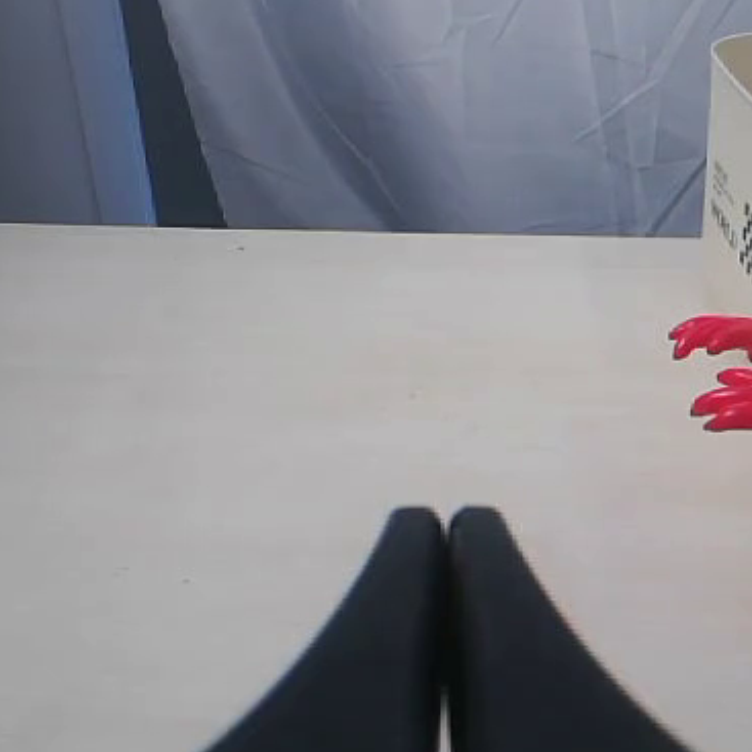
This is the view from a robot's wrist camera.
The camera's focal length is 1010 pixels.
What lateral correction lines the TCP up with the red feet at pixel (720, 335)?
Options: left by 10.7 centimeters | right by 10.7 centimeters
right by 10.7 centimeters
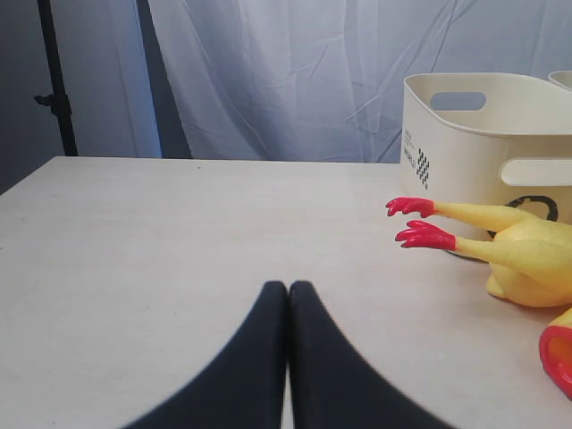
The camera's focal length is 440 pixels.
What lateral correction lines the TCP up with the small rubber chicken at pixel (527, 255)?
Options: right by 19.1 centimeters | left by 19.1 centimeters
right by 19.1 centimeters
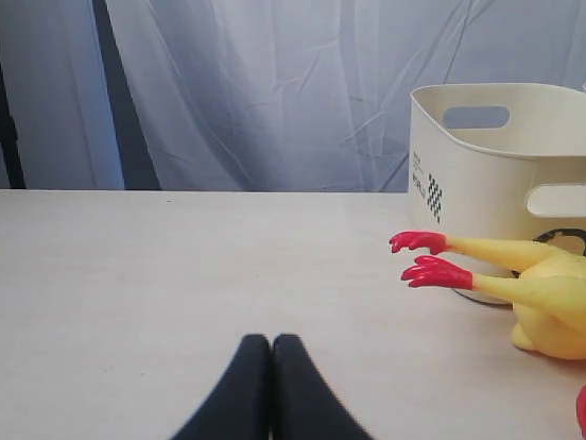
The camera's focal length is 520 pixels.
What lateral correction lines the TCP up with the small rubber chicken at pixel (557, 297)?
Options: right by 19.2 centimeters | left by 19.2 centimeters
right by 19.2 centimeters
